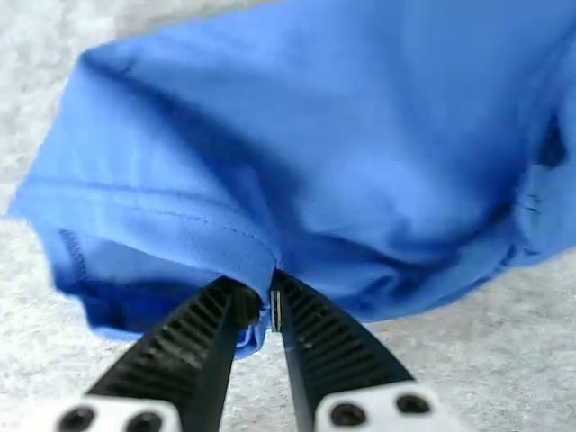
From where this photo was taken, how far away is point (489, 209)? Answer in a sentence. Looking through the camera, point (489, 209) is about 17.8 centimetres away.
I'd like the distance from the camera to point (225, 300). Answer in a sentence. Along the camera's viewing axis, point (225, 300) is 11.3 centimetres out.
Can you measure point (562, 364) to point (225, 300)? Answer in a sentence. Between point (562, 364) and point (225, 300), the distance is 21.1 centimetres.
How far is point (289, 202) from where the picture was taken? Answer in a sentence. By my estimate, point (289, 202) is 17.9 centimetres from the camera.
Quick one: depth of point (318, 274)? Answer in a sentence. The picture puts point (318, 274) at a depth of 18.4 centimetres.
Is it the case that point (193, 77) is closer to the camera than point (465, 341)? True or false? True.
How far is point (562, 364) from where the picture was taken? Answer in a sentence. Point (562, 364) is at a depth of 22.2 centimetres.
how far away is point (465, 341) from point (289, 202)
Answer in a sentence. The 3D distance between point (289, 202) and point (465, 341) comes to 12.5 centimetres.
